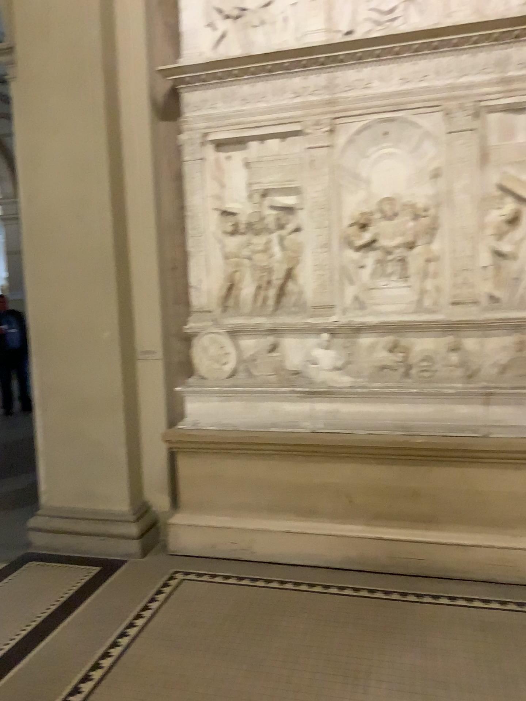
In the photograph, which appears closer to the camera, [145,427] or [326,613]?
[326,613]

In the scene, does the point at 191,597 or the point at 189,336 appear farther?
the point at 189,336

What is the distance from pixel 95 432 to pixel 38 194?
4.97ft

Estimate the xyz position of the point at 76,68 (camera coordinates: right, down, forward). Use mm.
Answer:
(-1105, -1652, 3445)

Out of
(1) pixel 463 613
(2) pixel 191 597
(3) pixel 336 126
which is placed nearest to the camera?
(1) pixel 463 613

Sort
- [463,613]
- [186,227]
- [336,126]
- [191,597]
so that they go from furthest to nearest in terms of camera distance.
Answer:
1. [186,227]
2. [336,126]
3. [191,597]
4. [463,613]

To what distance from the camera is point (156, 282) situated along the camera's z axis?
371 centimetres

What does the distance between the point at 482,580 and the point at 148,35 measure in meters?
3.70

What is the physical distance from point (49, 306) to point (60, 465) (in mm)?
1016

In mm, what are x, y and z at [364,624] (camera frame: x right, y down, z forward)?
(470, 1295, 2740)

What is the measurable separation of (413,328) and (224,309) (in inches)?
44.3

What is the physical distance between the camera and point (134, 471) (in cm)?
367

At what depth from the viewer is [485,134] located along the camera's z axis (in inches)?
122

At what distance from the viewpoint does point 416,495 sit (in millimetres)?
3230

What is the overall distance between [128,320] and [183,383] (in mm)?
518

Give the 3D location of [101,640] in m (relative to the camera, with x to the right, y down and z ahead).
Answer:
(-0.75, 1.34, 2.68)

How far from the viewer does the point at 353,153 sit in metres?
3.30

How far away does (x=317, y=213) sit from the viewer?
132 inches

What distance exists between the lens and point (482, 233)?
10.3 feet

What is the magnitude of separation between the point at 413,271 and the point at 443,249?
197 millimetres

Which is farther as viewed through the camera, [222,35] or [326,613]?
[222,35]

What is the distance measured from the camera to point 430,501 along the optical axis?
10.5 ft

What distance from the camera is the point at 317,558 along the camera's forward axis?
332 cm
